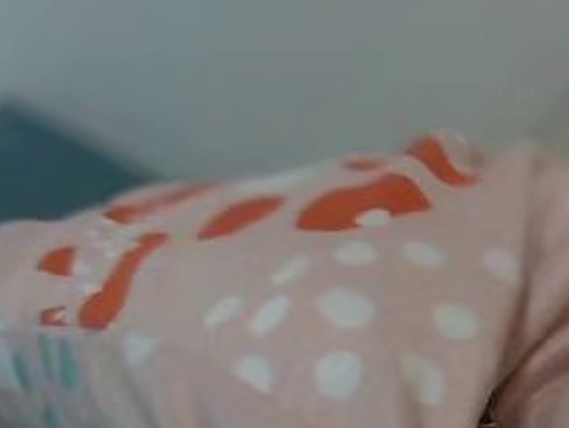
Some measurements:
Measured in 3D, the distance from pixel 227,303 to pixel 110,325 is 2.8 centimeters.
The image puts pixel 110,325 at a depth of 14.2 centimeters.
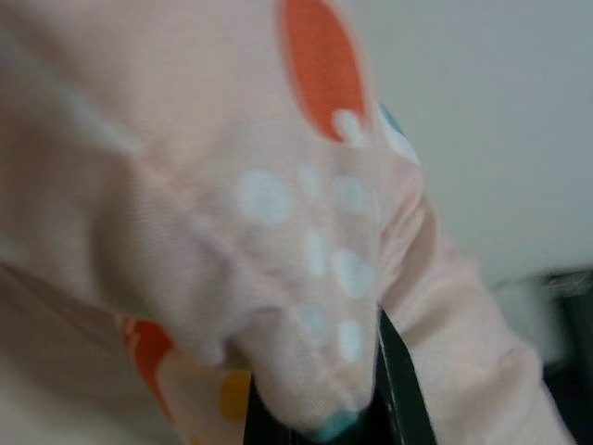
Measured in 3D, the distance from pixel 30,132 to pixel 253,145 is 3.7 centimeters.
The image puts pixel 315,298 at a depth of 6.2 centimeters.
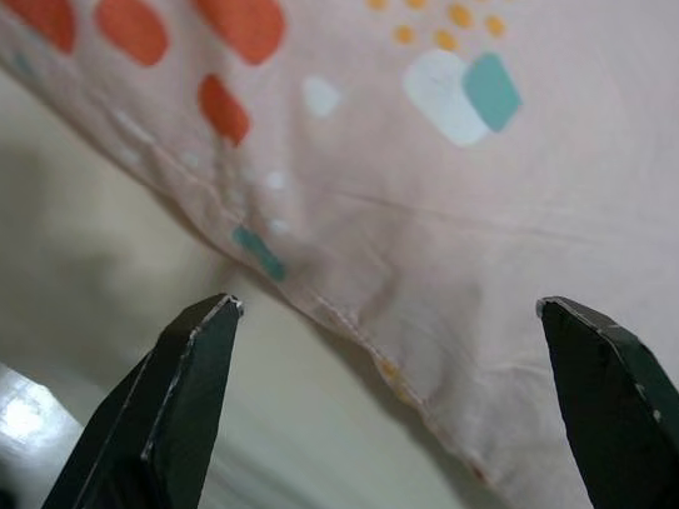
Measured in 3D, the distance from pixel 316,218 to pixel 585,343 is 9.9 centimeters.
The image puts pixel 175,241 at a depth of 23.9 centimeters.
